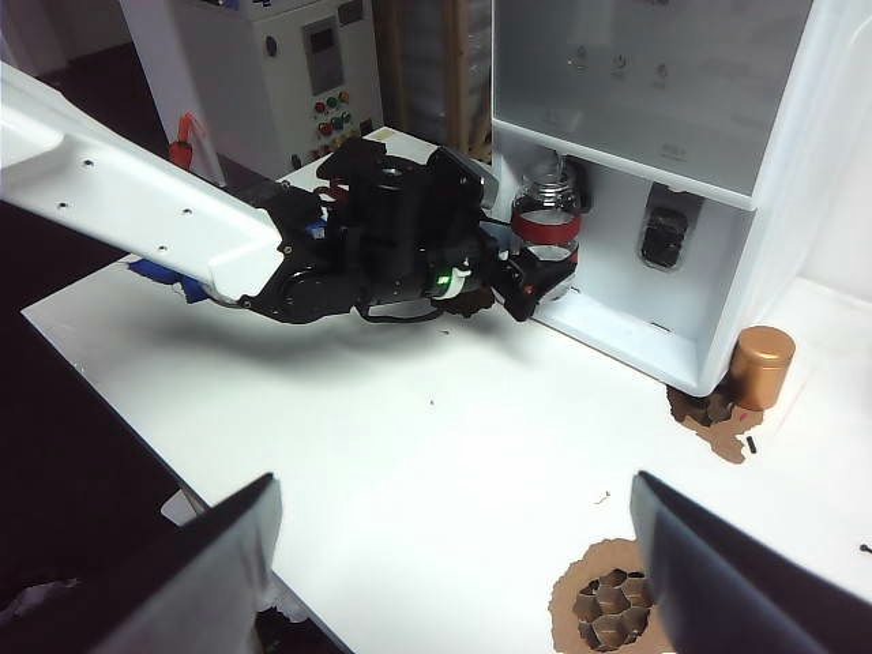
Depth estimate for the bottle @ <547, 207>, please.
I'd estimate 21.6 in.
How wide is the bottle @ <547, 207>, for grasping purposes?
Best guess: 2.4 in.
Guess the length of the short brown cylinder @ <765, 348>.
Around 3.0 in, longest side.
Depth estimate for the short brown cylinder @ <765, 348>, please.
I'd say 21.3 in.
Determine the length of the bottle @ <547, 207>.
Somewhere around 3.5 in.
